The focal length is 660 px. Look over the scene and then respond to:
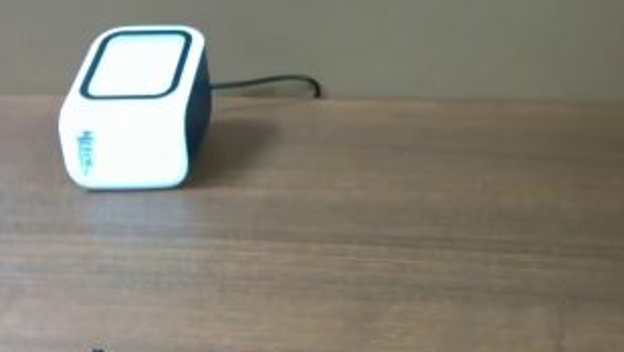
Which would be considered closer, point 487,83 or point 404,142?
point 404,142

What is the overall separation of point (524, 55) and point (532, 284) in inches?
10.98

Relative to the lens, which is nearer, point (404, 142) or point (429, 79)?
point (404, 142)

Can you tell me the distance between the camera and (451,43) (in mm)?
591

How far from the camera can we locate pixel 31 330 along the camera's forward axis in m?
0.39

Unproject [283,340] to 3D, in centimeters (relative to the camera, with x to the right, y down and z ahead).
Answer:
(-1.3, 8.7, 36.0)

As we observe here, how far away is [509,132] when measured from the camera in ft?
1.80

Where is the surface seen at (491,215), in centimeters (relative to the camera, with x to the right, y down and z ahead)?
(12.5, 2.8, 44.2)

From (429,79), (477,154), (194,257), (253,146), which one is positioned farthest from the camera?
(429,79)

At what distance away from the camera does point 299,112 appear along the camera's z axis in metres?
0.62

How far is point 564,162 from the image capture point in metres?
0.50

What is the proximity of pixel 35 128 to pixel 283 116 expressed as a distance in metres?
0.22

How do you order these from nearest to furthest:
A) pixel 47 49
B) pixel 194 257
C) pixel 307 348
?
pixel 307 348
pixel 194 257
pixel 47 49

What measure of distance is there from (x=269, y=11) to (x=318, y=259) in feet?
0.93

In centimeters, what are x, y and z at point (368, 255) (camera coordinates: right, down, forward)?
(3.7, 5.0, 41.7)

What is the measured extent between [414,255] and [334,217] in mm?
71

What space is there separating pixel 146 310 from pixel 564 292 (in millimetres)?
239

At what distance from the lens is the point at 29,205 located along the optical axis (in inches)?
20.07

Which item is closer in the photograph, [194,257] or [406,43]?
[194,257]

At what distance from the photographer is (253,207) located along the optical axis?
482 mm

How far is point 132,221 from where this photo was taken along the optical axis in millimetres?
481

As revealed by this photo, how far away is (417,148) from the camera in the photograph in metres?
0.54

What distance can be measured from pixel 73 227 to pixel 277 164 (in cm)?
15.0
